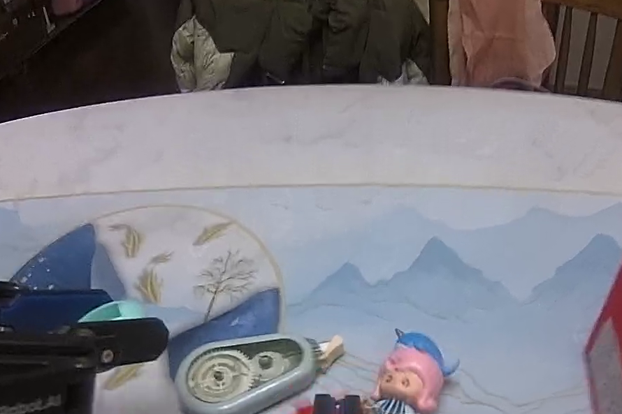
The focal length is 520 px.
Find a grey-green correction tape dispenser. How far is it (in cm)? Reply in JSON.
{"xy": [244, 378], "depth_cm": 28.5}
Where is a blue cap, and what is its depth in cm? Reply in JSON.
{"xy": [420, 345], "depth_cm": 27.1}
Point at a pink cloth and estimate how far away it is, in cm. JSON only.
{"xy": [496, 18], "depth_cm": 91.5}
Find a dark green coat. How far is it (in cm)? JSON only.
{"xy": [307, 11], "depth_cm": 106.4}
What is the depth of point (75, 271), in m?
0.37
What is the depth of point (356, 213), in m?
0.40
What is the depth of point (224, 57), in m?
1.12
